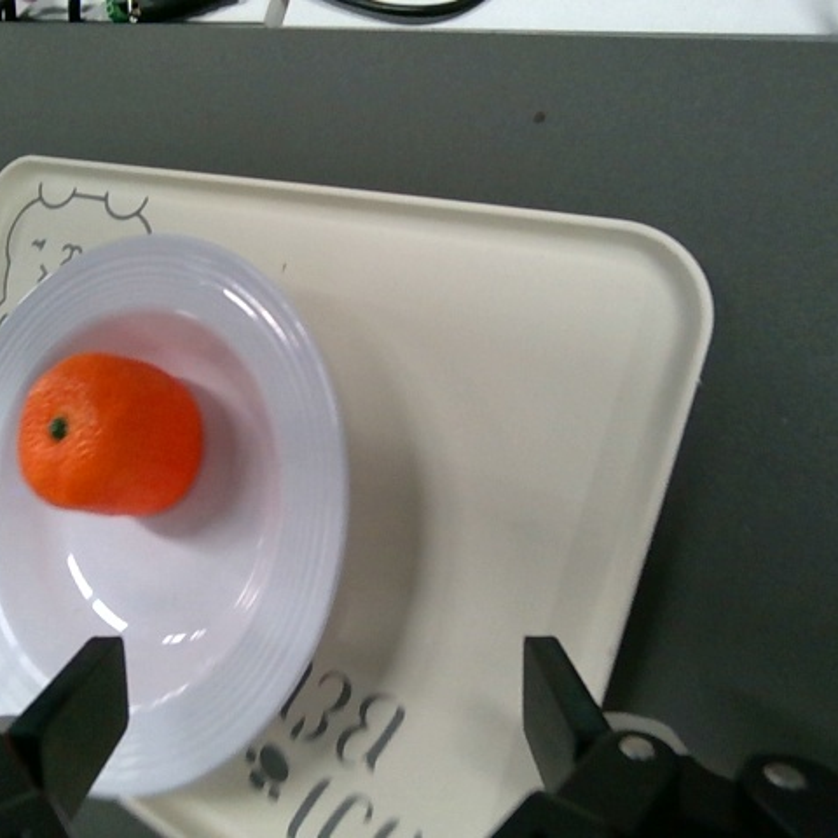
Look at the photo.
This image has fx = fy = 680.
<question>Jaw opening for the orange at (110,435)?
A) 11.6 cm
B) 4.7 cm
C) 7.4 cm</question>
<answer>C) 7.4 cm</answer>
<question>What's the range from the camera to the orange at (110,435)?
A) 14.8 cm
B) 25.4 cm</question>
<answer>B) 25.4 cm</answer>
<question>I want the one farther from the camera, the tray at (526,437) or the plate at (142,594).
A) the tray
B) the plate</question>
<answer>B) the plate</answer>
